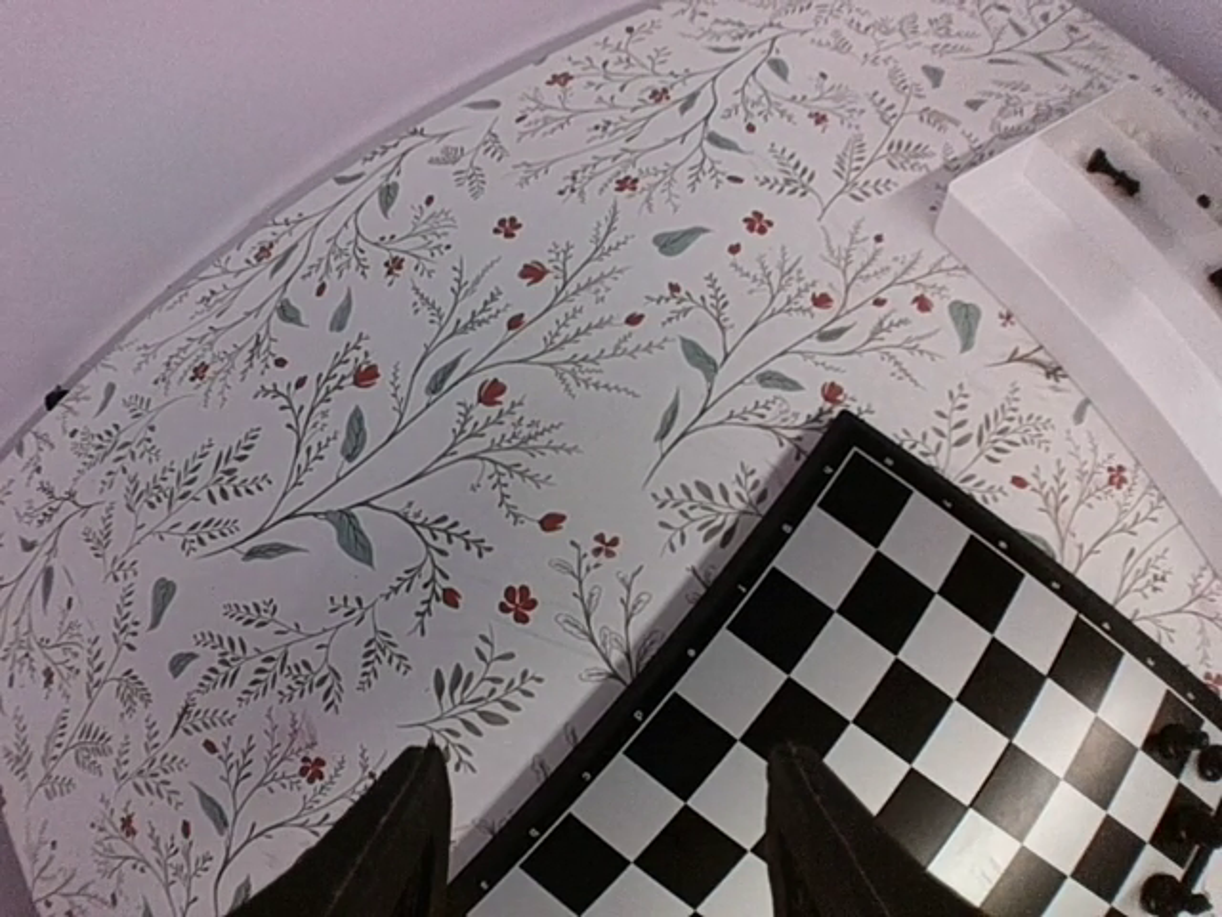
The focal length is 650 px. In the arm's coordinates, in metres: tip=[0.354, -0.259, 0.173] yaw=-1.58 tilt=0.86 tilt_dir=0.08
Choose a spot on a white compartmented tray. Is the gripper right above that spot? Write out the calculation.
White compartmented tray: pixel (1100, 268)
Going straight down, the gripper lands at: (652, 741)
Offset right in the image ≈ 0.280 m
Offset up in the image ≈ 0.228 m
Image right, in the arm's axes = (cos(yaw), sin(yaw)) = (cos(-1.58), sin(-1.58)) = (-0.009, -1.000)
Image up, in the arm's axes = (-sin(yaw), cos(yaw)) = (1.000, -0.009)
Move = offset right · image right + offset up · image up = 0.280 · (-0.009, -1.000) + 0.228 · (1.000, -0.009) = (0.225, -0.282) m
Goal = tip + move = (0.354, -0.259) + (0.225, -0.282) = (0.579, -0.541) m
Distance to move = √(0.225² + (-0.282)²) = 0.361 m
Lined up (within 0.02 m)? 0.361 ≥ 0.02, so no
